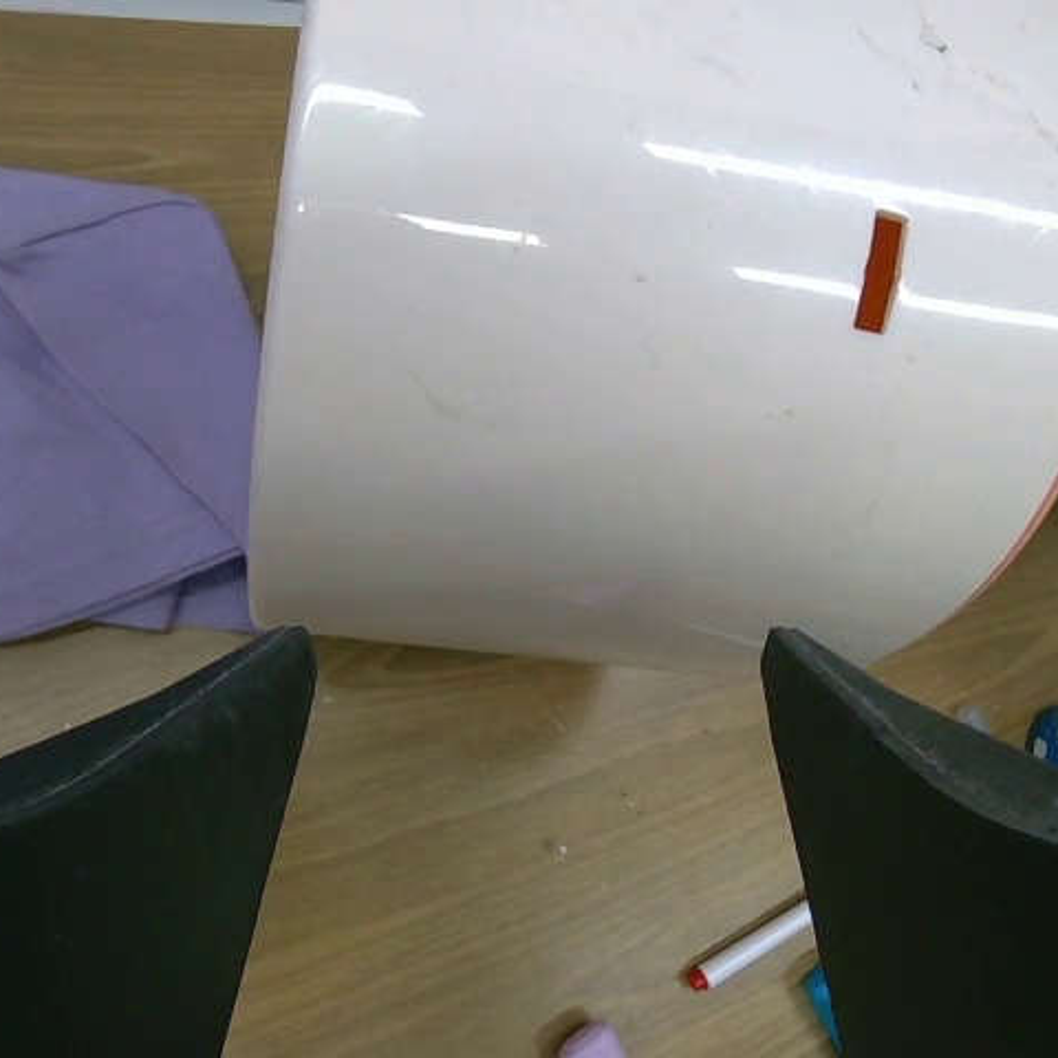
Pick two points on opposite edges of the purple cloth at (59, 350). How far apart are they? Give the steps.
Real size ≈ 16.5 cm
Opposite edges: (59, 177), (59, 624)
Size in the image = 624 - 177 = 447 px
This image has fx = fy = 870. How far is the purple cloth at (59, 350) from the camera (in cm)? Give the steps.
Depth = focal length * real size / size in the image = 870 * 16.5 / 447 = 32.1 cm
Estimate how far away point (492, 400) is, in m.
0.160
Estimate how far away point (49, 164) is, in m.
0.356
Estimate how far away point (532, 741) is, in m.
0.365
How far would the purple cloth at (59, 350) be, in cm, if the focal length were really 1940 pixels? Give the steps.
Depth = focal length * real size / size in the image = 1940 * 16.5 / 447 = 71.6 cm
